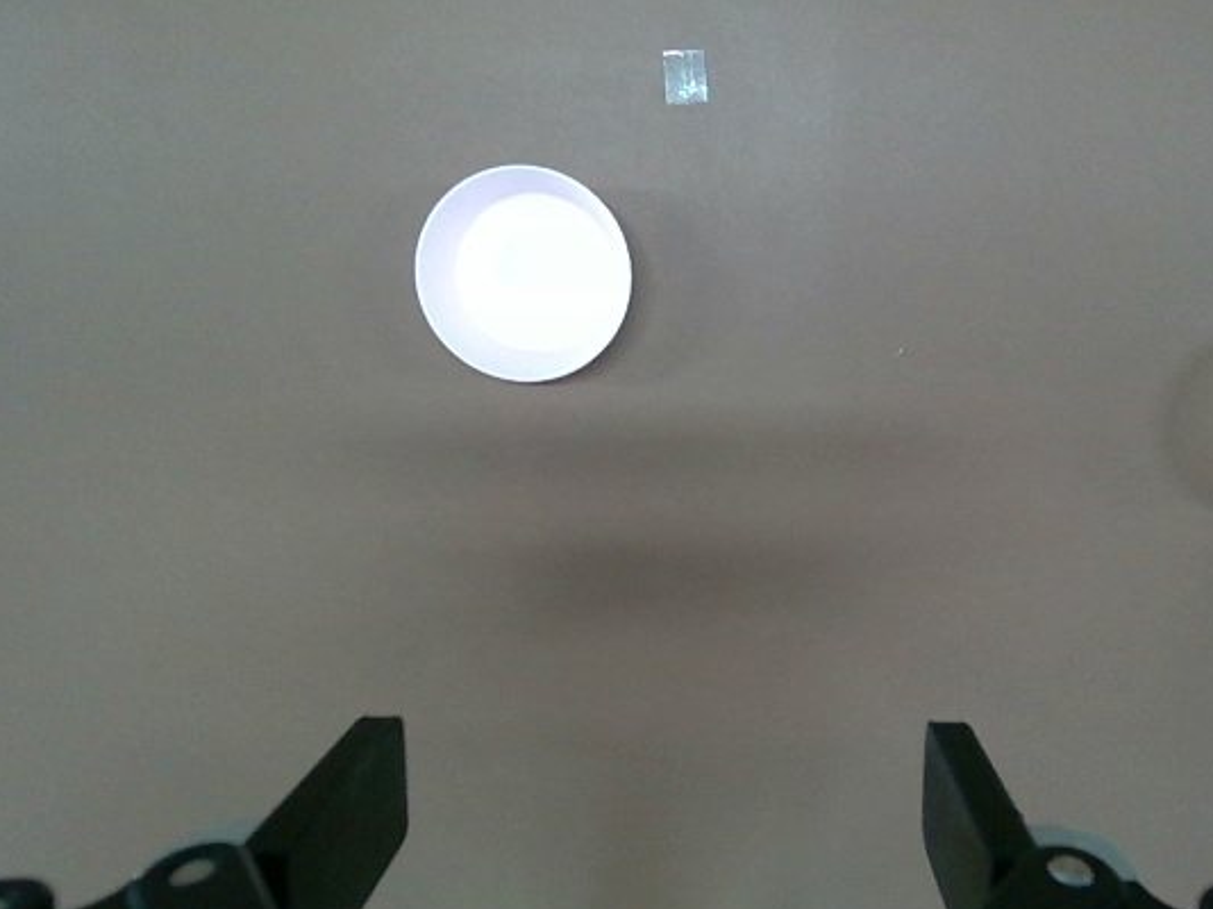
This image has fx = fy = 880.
[INFO] the white bowl near (x=523, y=264) span across (mm): 122
